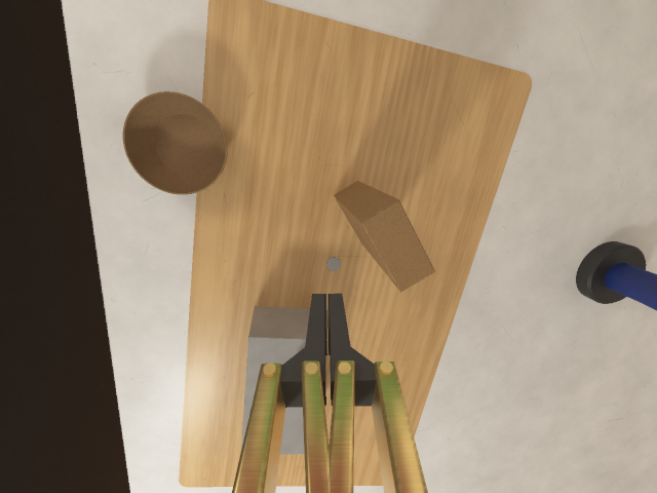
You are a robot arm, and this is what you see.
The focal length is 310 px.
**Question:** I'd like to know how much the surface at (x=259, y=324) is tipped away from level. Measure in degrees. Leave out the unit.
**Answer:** 90

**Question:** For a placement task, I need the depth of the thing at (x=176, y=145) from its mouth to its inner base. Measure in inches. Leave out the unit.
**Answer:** 1.2

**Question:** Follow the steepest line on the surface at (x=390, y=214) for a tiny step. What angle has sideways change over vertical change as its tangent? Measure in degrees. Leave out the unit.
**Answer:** 89

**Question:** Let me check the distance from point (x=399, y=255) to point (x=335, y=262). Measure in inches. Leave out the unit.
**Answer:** 6.0

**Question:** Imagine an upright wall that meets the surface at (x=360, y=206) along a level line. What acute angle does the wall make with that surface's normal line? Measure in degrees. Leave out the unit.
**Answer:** 90

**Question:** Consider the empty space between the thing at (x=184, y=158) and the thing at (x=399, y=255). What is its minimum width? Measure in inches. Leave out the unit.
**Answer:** 4.7

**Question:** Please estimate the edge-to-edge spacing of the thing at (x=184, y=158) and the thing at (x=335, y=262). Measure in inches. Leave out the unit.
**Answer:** 6.2

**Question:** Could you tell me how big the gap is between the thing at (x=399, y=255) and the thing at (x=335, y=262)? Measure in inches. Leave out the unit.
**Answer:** 1.3

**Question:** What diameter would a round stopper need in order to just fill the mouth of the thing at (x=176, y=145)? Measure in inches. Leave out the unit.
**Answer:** 3.5

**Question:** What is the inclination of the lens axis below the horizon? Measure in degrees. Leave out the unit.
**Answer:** 71

